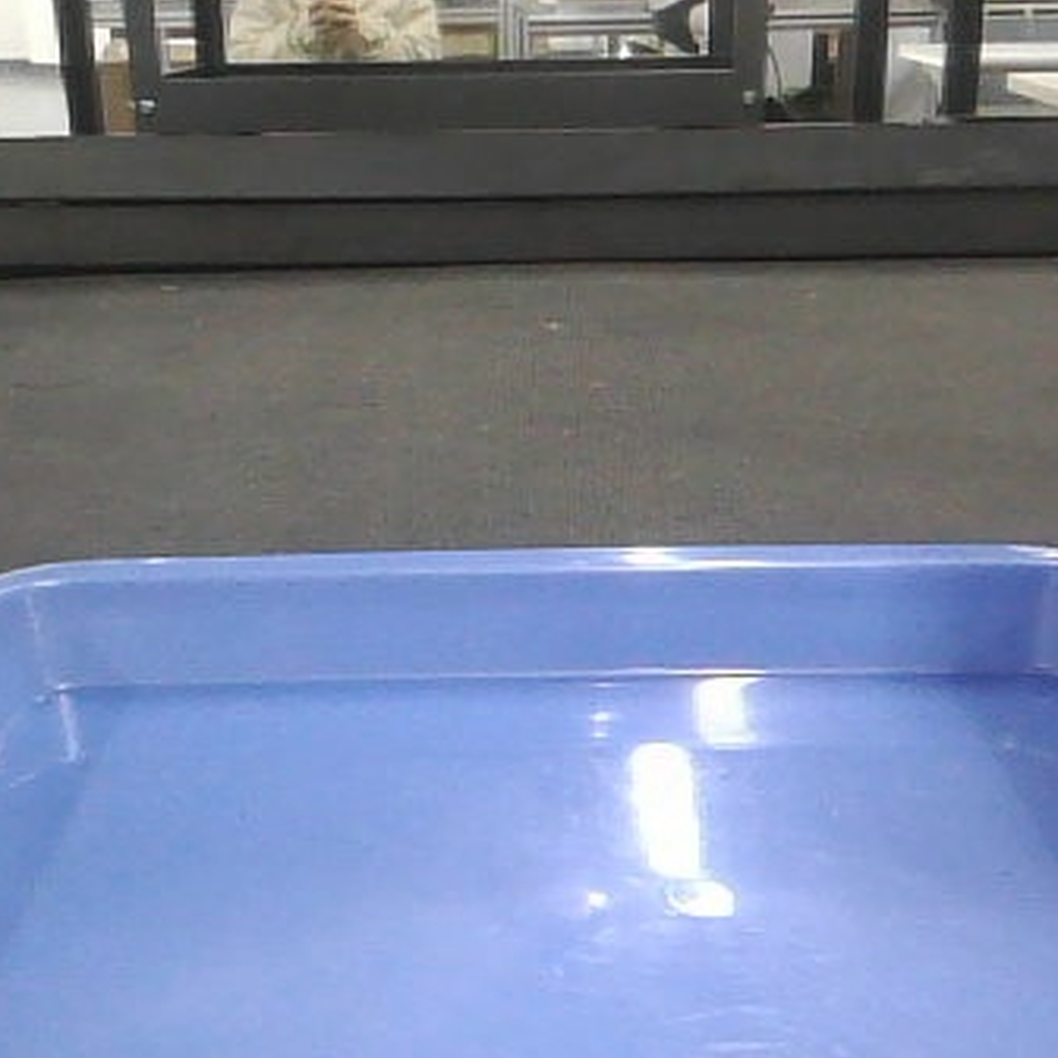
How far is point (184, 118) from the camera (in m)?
1.76
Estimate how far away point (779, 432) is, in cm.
65.0
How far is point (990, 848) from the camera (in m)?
0.35
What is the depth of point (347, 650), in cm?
43.0
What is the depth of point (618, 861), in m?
0.34
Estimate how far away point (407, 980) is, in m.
0.31
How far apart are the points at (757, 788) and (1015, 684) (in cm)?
9.8
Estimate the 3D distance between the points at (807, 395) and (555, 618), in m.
0.32
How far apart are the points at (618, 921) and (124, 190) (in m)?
0.80
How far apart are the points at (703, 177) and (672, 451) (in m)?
0.40
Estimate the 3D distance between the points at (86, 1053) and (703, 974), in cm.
11.8
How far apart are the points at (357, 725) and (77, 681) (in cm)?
8.2
